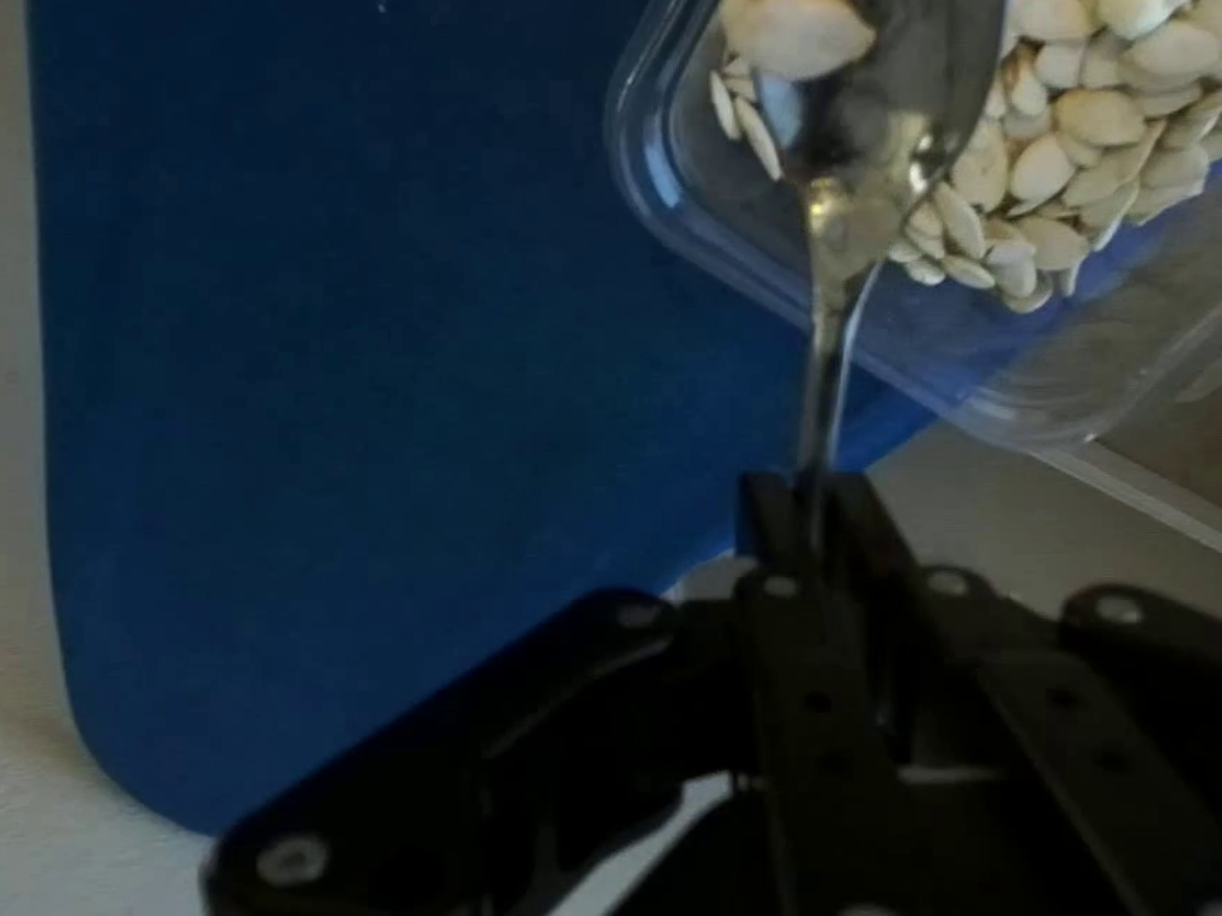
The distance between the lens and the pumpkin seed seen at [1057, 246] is 24.6 cm.
